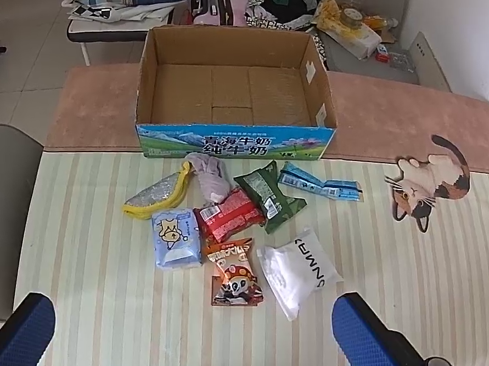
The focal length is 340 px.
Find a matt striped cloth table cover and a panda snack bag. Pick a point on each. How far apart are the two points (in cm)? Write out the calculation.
Matt striped cloth table cover: pixel (140, 341), depth ≈ 49.2 cm
Panda snack bag: pixel (234, 287), depth ≈ 48.6 cm
Difference across the image ≈ 17.1 cm
Depth difference = 49.2 - 48.6 = 0.6 cm
Straight-line distance = sqrt(difference across the image^2 + depth difference^2) = sqrt(17.1^2 + 0.6^2) = 17.1 cm
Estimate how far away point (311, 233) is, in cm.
51.7
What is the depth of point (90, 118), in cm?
65.7
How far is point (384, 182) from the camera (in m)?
0.60
